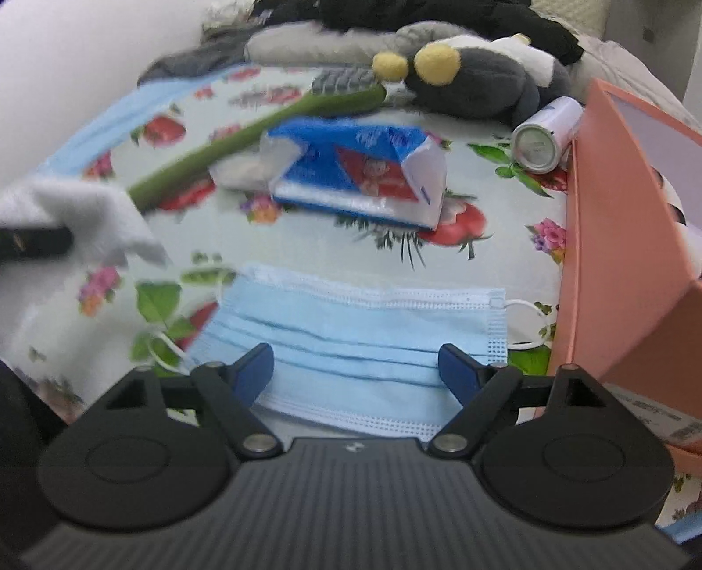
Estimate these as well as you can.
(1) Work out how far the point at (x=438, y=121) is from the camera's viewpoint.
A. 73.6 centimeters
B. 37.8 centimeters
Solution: B
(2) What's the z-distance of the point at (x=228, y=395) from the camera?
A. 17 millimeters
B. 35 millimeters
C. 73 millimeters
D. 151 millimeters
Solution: C
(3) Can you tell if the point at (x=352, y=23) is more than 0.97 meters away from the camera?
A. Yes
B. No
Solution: B
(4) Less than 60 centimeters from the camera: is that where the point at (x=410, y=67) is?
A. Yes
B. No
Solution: A
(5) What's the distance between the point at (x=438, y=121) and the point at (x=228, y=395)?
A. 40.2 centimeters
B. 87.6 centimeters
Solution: A
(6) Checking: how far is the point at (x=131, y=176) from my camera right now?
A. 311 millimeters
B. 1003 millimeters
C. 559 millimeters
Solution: A
